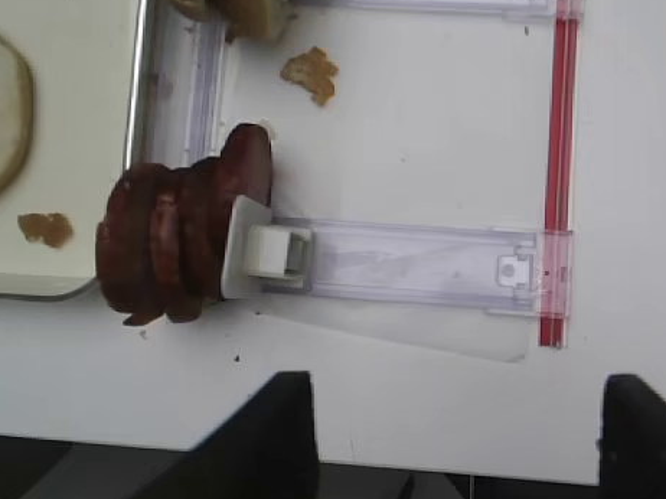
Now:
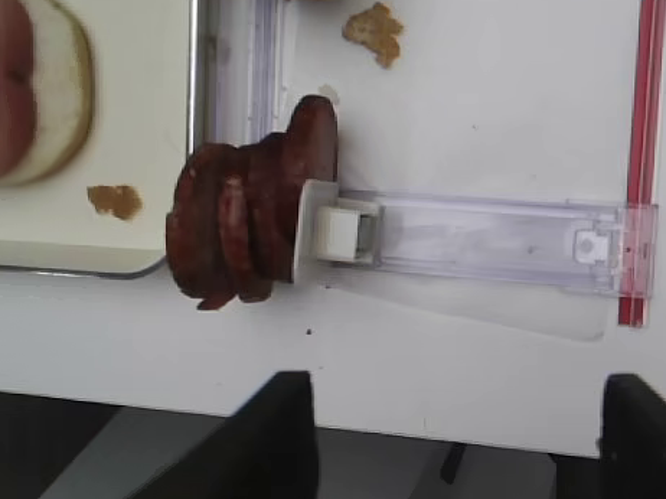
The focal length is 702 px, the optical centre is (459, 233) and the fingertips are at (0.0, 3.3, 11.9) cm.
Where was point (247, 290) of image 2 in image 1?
[175, 308]
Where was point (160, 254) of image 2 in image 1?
[89, 278]
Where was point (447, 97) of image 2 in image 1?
[378, 133]
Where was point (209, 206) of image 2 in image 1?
[141, 219]
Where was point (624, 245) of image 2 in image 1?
[543, 269]
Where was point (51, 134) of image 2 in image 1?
out of view
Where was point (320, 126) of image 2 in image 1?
[254, 149]
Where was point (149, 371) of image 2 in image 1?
[70, 402]
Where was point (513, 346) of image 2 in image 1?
[440, 369]
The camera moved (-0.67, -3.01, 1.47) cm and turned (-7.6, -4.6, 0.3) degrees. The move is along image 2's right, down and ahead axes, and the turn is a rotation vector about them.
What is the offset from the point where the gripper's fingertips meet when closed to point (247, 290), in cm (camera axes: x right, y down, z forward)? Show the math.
Match in image 1: (175, 308)
Lens distortion: small
With the camera's turn undone = (175, 308) rotated by (7.6, 4.6, -0.3) degrees = (240, 215)
Shift in y = 215 − 290 = -75 px
Pixels from centre = 215 − 233 = -18 px
Depth = (focal length × move down − pixels from centre × move ahead) ÷ shift = (702 × (-3.01) − (-18) × 1.47) ÷ (-75) = (-2113.02 − (-26.46)) ÷ (-75) = -2086.56 ÷ (-75) = 27.8 cm
Right of the camera = (x − centre x) × depth ÷ focal length = (247 − 459) × 27.8 ÷ 702 = -8.4 cm
Down from the camera = (y − centre y) × depth ÷ focal length = (290 − 233) × 27.8 ÷ 702 = 2.3 cm
From the fingertips = (right, down, depth) − fingertips = (-8.4, 2.3, 27.8) − (0.0, 3.3, 11.9) = (-8.4, -1.0, 15.9) cm
Between the fingers? no
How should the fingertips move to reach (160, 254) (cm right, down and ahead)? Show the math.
Match in image 1: (89, 278)
Lens distortion: small
With the camera's turn undone = (89, 278) rotated by (7.6, 4.6, -0.3) degrees = (158, 186)
Shift in y = 186 − 254 = -68 px
Pixels from centre = 186 − 233 = -47 px
Depth = (focal length × move down − pixels from centre × move ahead) ÷ shift = (702 × (-3.01) − (-47) × 1.47) ÷ (-68) = (-2113.02 − (-69.09)) ÷ (-68) = -2043.93 ÷ (-68) = 30.1 cm
Right of the camera = (x − centre x) × depth ÷ focal length = (160 − 459) × 30.1 ÷ 702 = -12.8 cm
Down from the camera = (y − centre y) × depth ÷ focal length = (254 − 233) × 30.1 ÷ 702 = 0.9 cm
From the fingertips = (right, down, depth) − fingertips = (-12.8, 0.9, 30.1) − (0.0, 3.3, 11.9) = (-12.8, -2.4, 18.2) cm
Between the fingers? no
